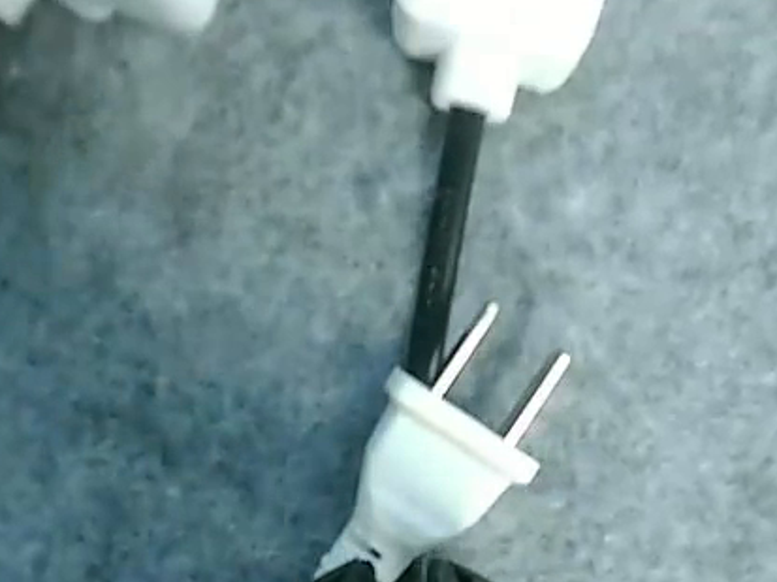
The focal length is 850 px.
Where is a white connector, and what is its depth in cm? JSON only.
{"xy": [501, 29], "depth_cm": 12.1}
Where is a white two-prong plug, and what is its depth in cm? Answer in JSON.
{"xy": [439, 468], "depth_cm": 11.6}
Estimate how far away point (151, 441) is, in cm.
12.5
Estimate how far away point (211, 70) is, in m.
0.12
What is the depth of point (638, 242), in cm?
12.9
